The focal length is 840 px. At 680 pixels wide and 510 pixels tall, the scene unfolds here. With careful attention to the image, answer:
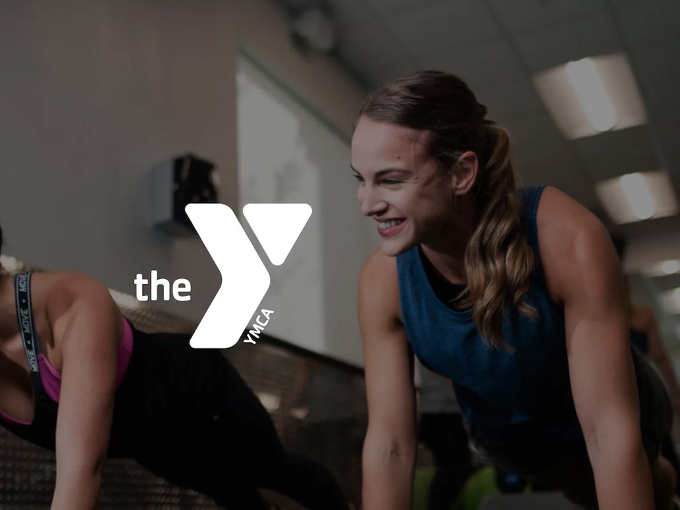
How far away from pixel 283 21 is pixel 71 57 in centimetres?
120

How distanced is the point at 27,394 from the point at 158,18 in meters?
2.05

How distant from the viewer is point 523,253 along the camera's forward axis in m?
0.93

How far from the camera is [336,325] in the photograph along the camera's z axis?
3323 mm

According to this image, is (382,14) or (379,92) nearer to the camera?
(379,92)

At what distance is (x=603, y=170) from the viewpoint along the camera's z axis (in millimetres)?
5668

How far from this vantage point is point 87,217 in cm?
250

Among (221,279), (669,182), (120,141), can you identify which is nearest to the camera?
(221,279)

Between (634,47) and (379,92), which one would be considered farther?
(634,47)

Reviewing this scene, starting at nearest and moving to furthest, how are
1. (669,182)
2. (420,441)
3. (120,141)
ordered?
(120,141) < (420,441) < (669,182)

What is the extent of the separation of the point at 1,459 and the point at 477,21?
9.41ft

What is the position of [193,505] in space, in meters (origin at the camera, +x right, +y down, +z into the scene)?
(-0.39, 0.68, 2.21)

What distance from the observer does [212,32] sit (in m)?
3.13

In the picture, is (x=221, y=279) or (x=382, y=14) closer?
(x=221, y=279)

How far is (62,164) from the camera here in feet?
8.01

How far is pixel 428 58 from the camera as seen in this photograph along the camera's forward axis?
3.95 m

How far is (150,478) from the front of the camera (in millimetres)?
2114

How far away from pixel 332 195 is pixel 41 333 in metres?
1.53

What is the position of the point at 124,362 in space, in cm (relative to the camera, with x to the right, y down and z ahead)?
(-32, 16, 121)

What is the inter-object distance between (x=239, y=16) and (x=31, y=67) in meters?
1.10

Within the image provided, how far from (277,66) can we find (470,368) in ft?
8.25

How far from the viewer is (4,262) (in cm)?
178

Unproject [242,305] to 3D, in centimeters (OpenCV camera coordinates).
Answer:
(-20, 10, 169)
